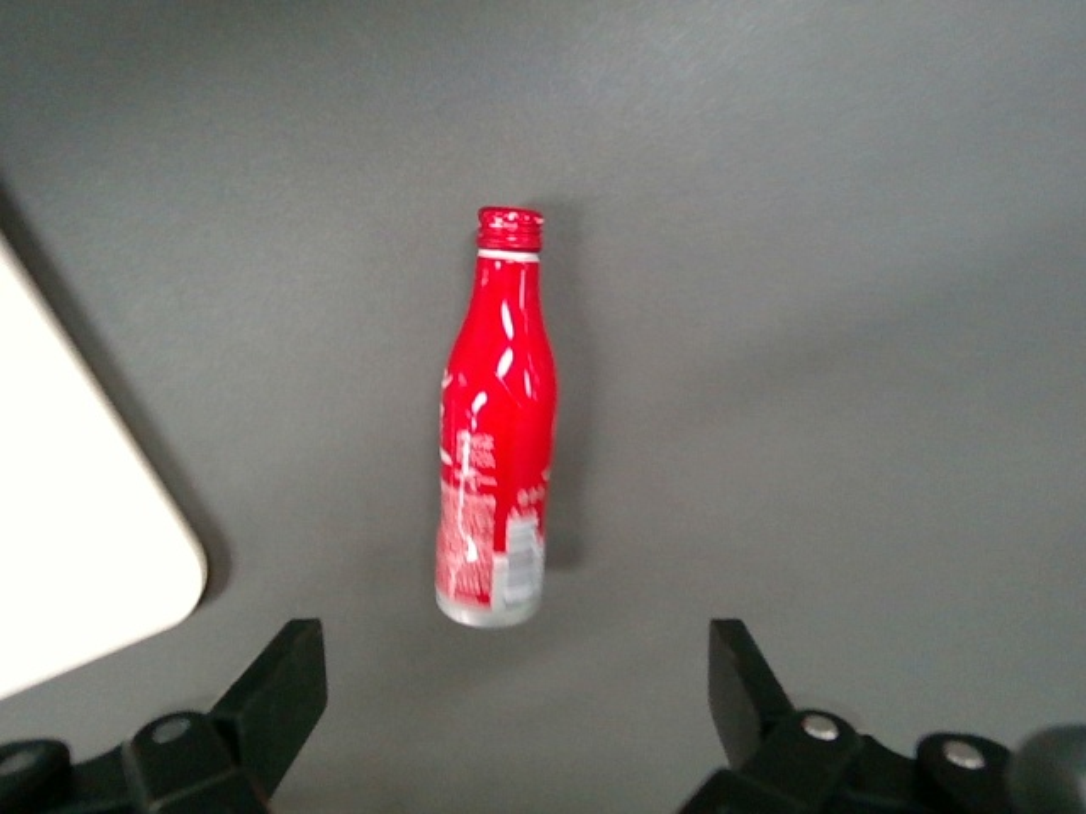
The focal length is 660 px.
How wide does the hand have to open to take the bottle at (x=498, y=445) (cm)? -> About 5.0 centimetres, judging by the image.
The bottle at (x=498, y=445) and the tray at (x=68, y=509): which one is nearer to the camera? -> The bottle, it seems.
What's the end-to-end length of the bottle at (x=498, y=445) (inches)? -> I make the bottle at (x=498, y=445) about 7.2 inches.
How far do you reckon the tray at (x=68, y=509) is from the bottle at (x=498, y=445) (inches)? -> Looks like 9.3 inches.
